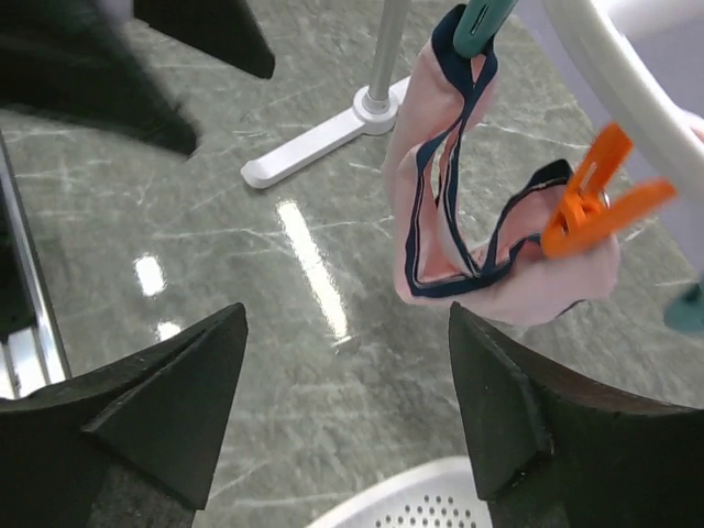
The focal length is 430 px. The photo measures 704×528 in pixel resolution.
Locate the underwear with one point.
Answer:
[440, 165]

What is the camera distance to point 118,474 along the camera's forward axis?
0.241ft

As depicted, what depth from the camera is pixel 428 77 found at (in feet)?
0.686

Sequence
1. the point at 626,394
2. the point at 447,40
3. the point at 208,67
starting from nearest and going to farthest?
the point at 626,394 → the point at 447,40 → the point at 208,67

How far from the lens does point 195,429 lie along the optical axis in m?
0.105

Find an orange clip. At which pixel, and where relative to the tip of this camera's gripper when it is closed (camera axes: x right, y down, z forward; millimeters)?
(600, 193), offset (99, -45, 18)

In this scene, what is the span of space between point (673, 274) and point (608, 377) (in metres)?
0.166

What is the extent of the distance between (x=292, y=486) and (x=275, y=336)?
15.0 centimetres

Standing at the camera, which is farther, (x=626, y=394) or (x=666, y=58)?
(x=666, y=58)

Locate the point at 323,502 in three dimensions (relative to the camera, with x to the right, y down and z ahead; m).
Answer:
(-0.036, 0.236, 0.422)

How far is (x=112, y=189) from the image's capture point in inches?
19.68

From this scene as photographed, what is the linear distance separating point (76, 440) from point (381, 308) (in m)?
0.430

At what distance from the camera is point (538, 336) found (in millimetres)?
493

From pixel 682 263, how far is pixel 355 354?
1.406ft

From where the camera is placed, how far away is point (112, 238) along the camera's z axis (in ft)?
1.584

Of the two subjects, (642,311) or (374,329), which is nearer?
(374,329)

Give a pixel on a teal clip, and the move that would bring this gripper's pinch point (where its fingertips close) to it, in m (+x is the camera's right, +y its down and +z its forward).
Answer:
(479, 22), offset (0.056, -0.120, 0.032)

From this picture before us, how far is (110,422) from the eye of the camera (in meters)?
0.071

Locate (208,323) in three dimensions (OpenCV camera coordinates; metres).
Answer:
(-0.044, 0.018, 0.124)

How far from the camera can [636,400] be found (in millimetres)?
71
